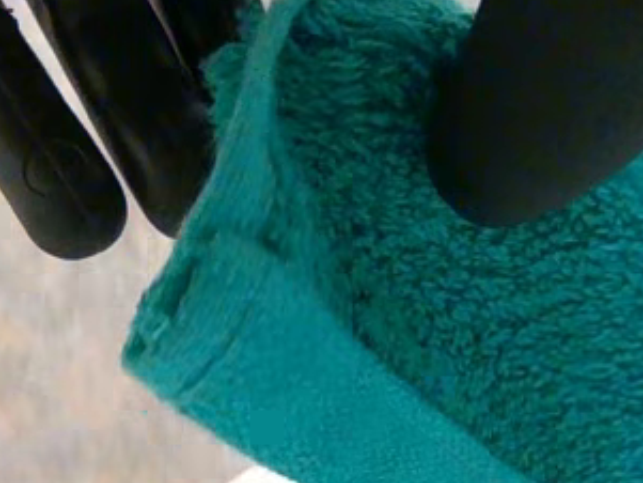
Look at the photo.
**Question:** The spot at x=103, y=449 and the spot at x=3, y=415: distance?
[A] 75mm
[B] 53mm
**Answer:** A

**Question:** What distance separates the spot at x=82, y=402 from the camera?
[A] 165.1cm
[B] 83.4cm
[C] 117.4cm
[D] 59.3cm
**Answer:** D

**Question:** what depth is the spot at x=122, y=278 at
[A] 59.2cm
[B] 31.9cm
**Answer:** A

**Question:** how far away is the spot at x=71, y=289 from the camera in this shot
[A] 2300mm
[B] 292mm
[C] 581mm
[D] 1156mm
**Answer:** C

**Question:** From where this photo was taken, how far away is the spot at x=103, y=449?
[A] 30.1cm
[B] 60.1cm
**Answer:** B

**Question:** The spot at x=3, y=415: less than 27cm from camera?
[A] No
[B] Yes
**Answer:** A

